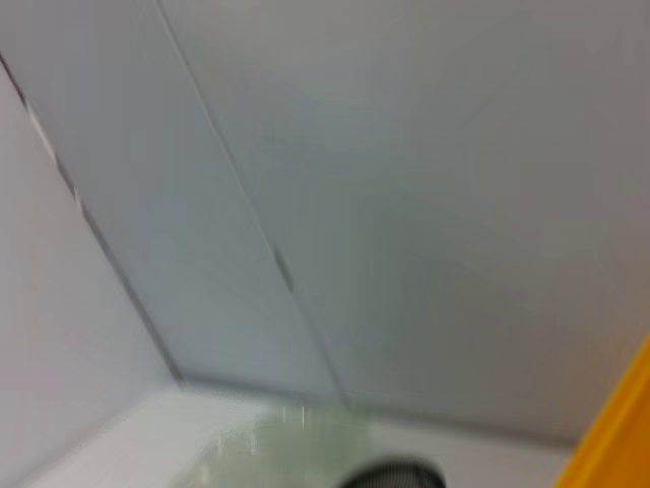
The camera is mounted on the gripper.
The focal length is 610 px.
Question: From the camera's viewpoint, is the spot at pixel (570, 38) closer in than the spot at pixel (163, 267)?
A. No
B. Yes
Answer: B

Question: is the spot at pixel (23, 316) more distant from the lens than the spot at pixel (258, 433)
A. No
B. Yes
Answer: B

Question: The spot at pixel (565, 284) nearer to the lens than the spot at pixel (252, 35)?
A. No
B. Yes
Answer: B

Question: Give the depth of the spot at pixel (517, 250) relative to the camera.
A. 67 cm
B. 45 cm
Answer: B

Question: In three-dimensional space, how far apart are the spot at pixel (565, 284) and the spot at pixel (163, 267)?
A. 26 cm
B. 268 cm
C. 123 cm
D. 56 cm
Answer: D

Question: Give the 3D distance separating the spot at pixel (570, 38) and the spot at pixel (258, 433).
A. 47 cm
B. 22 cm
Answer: A

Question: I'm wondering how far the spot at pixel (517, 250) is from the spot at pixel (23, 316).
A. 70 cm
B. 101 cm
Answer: A

